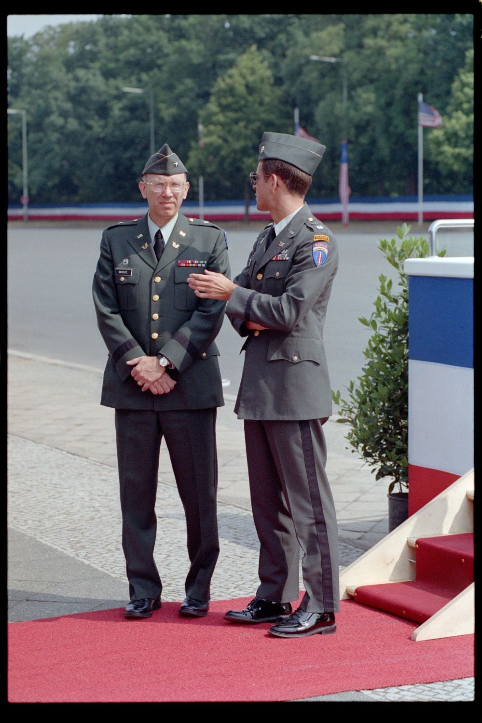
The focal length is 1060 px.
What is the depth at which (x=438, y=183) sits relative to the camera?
193 ft

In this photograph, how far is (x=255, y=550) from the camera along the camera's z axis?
562 cm

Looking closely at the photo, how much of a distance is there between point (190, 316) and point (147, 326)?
0.18 m

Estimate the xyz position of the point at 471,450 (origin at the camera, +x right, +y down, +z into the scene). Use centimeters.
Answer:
(108, 42, 498)

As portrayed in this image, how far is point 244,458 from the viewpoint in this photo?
7.64 m

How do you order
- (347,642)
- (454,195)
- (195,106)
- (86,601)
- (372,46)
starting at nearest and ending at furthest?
(347,642), (86,601), (454,195), (372,46), (195,106)

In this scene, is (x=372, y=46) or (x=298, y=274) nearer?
(x=298, y=274)

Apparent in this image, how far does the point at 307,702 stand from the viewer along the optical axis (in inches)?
132

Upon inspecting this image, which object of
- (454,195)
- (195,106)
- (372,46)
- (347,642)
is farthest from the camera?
(195,106)

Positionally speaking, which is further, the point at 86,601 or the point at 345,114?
the point at 345,114

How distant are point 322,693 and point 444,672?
1.58 feet

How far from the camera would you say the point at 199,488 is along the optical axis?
14.6 ft

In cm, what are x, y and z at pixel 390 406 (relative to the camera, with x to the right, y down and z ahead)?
(77, 23, 549)

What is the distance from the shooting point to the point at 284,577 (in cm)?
429

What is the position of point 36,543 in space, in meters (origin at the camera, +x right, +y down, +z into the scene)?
(-1.10, 0.98, 5.73)

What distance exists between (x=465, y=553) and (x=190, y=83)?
73563mm

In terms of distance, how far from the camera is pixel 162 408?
14.4ft

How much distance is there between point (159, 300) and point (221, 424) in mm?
4528

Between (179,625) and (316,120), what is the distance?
5918cm

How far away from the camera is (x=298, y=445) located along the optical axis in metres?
4.15

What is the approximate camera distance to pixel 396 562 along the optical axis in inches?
186

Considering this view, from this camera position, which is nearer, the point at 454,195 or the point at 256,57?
the point at 454,195

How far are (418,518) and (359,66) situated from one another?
58700mm
